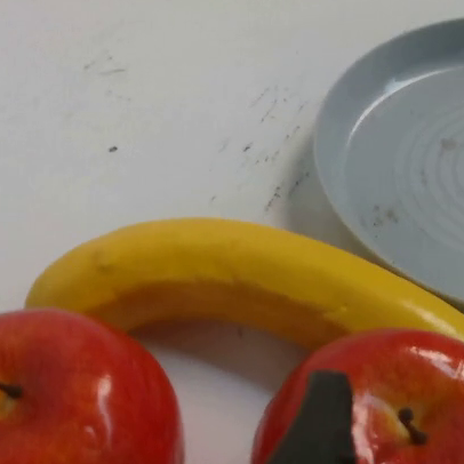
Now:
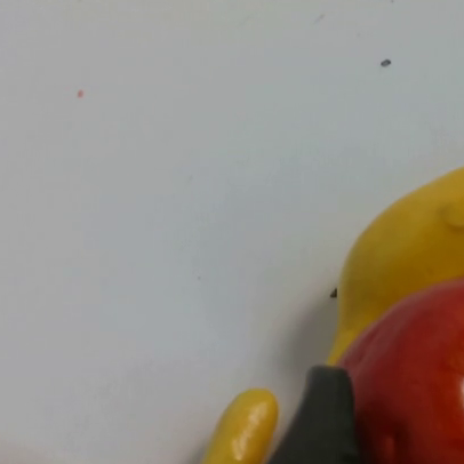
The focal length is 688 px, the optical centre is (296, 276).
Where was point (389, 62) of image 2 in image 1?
[116, 148]
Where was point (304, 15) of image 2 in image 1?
[61, 112]
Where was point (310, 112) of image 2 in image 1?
[52, 190]
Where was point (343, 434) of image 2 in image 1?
on the gripper
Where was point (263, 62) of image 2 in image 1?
[22, 151]
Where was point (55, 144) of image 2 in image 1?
out of view
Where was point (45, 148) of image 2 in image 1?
out of view
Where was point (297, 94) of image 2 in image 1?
[45, 176]
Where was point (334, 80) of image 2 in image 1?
[75, 164]
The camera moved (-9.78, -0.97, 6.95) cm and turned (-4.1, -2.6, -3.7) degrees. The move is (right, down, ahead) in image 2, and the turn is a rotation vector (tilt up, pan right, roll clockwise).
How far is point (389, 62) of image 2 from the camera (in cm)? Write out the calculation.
Same point in image 1: (116, 148)
Lens distortion: small
Without the rotation = (116, 148) rotated by (4.1, 2.6, 3.7) degrees = (157, 87)
Disparity in x = 157 - 389 = -232 px
Pixels from centre = 157 - 296 = -139 px
Depth = (focal length × move right - pixels from centre × move ahead) / disparity = (688 × (-9.78) - (-139) × 6.95) / (-232) = (-6728.64 - (-966.05)) / (-232) = -5762.59 / (-232) = 24.8 cm
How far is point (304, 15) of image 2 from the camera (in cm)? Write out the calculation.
Same point in image 1: (61, 112)
Lens distortion: small
Without the rotation = (61, 112) rotated by (4.1, 2.6, 3.7) degrees = (104, 48)
Disparity in x = 104 - 304 = -200 px
Pixels from centre = 104 - 296 = -192 px
Depth = (focal length × move right - pixels from centre × move ahead) / disparity = (688 × (-9.78) - (-192) × 6.95) / (-200) = (-6728.64 - (-1334.4)) / (-200) = -5394.24 / (-200) = 27.0 cm
